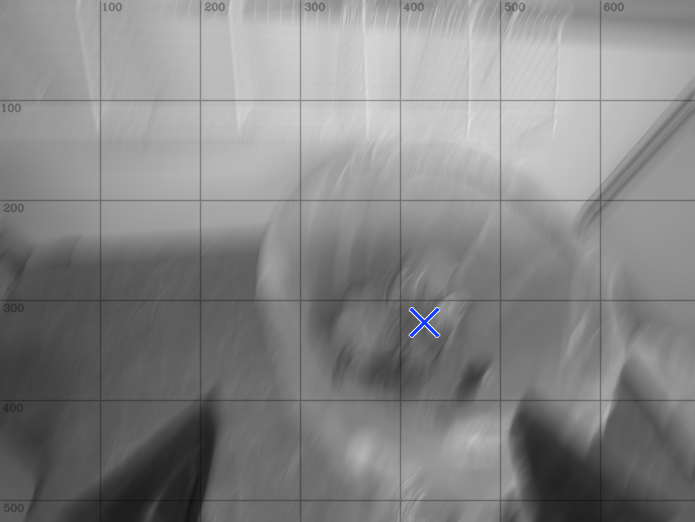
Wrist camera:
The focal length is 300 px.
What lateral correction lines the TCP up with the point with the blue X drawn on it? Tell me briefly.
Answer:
Around 0.07m right.
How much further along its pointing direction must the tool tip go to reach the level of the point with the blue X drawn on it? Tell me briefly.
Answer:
0.17m forward.
